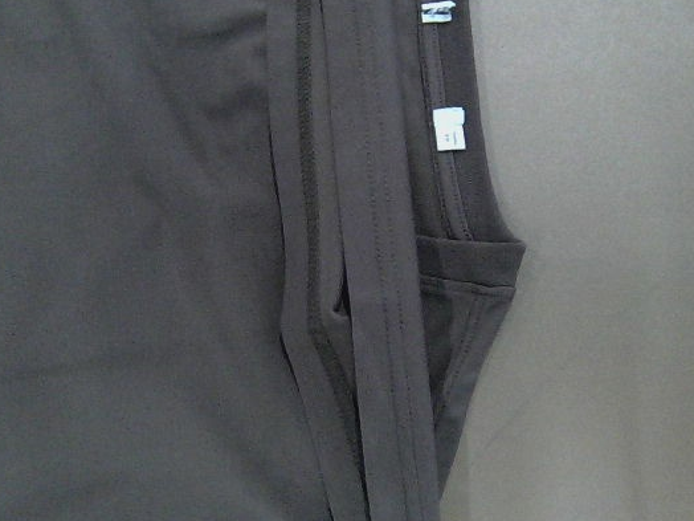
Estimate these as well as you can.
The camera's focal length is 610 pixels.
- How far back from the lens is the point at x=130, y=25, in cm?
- 29.8 cm.
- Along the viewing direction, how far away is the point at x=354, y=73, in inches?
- 11.0 in.
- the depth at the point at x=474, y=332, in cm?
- 25.8 cm.
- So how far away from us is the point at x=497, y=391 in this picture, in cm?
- 25.4 cm.
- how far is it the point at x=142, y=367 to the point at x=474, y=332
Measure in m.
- 0.149 m.
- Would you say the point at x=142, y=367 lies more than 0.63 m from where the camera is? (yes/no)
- No.
